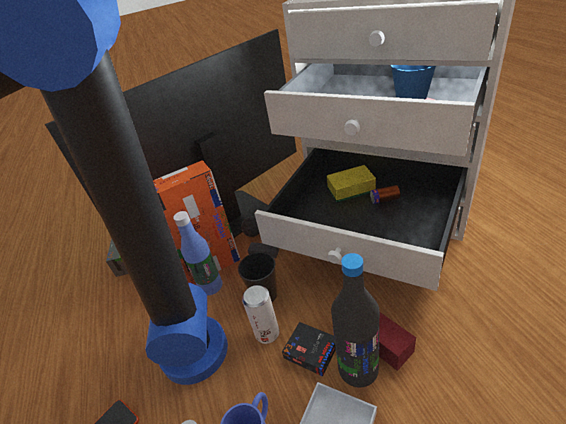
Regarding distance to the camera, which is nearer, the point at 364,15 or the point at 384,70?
the point at 364,15

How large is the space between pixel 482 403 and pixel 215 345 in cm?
49.6

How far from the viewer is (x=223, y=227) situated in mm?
906

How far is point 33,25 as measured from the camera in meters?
0.343

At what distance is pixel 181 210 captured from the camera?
0.823m

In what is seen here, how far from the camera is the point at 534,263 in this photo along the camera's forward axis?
2.744 ft

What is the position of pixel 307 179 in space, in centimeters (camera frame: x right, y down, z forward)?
(6.3, -8.5, 97.1)

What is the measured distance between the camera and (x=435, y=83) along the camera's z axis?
0.853 metres

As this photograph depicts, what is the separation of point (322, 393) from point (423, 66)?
69.0 centimetres

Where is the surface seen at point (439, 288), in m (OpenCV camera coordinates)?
(0.343, 0.169, 0.825)

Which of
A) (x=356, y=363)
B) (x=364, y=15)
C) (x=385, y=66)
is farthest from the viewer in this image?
(x=385, y=66)

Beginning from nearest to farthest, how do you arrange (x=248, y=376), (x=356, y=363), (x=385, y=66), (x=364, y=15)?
(x=356, y=363)
(x=364, y=15)
(x=248, y=376)
(x=385, y=66)

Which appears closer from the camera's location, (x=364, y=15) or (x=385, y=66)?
(x=364, y=15)

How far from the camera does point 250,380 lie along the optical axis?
2.400ft

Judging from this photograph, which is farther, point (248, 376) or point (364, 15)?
point (248, 376)

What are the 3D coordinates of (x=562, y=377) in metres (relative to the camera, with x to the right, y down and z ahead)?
(0.483, 0.286, 0.650)

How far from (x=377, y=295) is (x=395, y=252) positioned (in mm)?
204

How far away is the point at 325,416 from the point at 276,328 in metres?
0.188

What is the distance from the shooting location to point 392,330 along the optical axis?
2.326ft

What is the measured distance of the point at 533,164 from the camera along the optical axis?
110.3 centimetres

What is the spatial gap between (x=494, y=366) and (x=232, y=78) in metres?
0.842

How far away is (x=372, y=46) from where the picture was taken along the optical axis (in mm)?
719

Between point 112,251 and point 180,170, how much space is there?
34.4cm
